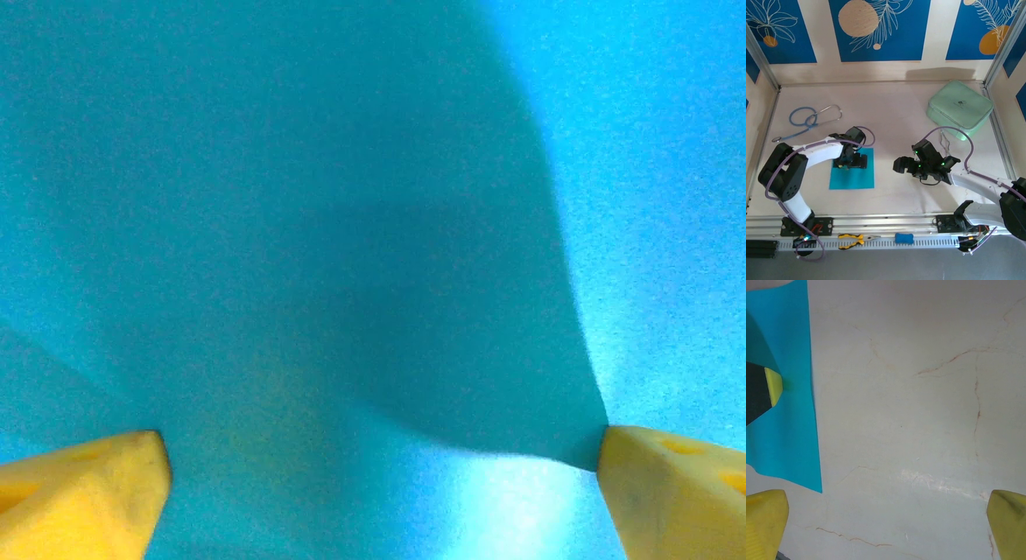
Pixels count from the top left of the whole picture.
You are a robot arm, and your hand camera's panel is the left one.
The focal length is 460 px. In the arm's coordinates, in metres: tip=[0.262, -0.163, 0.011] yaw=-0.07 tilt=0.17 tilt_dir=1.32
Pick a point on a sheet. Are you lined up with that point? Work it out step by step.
Sheet: pixel (350, 232)
Where the gripper would land: (381, 449)
Error right in the picture: about -0.005 m
Error up in the picture: about 0.045 m
Picture right, in the arm's axes = (cos(yaw), sin(yaw)) = (cos(-0.07), sin(-0.07)) = (0.998, -0.070)
Picture up, in the arm's axes = (-sin(yaw), cos(yaw)) = (0.070, 0.998)
Move = error right * picture right + error up * picture up = -0.005 * (0.998, -0.070) + 0.045 * (0.070, 0.998) = (-0.002, 0.045) m
Goal = tip + move = (0.262, -0.163) + (-0.002, 0.045) = (0.260, -0.118) m
Length of the move = sqrt((-0.002)^2 + 0.045^2) = 0.045 m
Lined up (within 0.02 m)? 0.045 >= 0.02, so no
